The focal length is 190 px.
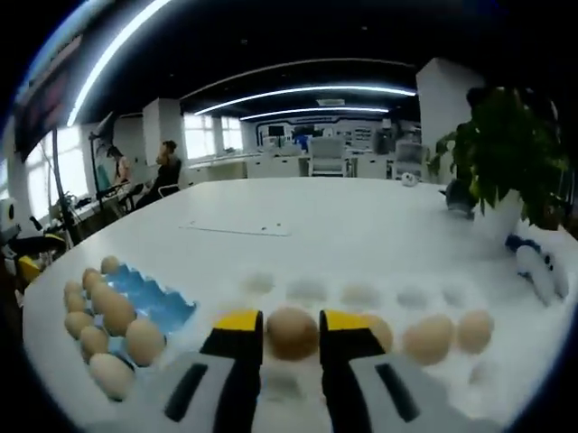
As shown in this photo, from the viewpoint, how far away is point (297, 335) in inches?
3.71

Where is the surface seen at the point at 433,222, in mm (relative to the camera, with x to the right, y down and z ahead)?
(329, -2, 353)

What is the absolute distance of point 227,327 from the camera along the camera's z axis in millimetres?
77

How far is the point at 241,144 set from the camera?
231.99 inches

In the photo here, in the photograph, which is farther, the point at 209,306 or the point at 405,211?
the point at 405,211

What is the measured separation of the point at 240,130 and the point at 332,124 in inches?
122.24

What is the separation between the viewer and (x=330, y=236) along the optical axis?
0.329m

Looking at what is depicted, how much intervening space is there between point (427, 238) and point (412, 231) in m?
0.039

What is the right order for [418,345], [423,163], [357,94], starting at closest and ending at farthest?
1. [418,345]
2. [423,163]
3. [357,94]

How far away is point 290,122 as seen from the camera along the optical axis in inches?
225.30

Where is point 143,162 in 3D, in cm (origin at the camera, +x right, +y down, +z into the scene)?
(-358.5, -146.5, 337.5)

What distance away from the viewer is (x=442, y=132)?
184.3cm

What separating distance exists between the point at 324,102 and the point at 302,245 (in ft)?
20.396

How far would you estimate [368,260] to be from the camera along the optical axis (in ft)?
0.833

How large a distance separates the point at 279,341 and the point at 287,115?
6.634 metres

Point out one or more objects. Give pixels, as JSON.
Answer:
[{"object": "white tray", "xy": [361, 295]}]

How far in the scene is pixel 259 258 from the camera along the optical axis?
281mm

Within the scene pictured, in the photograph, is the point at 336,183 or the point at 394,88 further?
the point at 394,88
